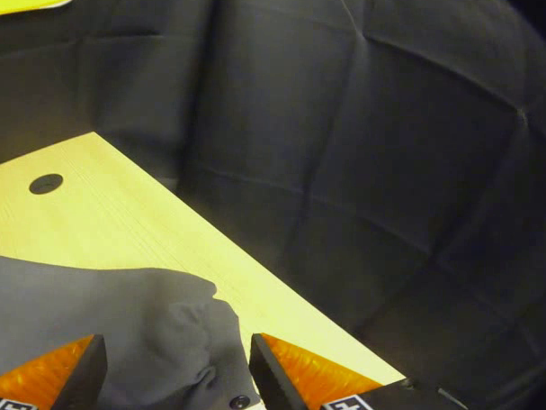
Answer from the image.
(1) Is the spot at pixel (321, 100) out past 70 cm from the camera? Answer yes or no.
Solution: no
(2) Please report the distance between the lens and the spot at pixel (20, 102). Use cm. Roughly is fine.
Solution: Around 30 cm.
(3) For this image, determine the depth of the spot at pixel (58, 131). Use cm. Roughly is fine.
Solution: Approximately 40 cm.
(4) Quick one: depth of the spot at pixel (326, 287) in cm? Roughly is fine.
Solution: 58 cm or so.
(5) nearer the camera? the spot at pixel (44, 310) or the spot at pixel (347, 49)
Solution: The spot at pixel (44, 310) is the nearer one.
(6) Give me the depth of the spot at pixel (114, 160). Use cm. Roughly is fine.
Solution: Roughly 39 cm.
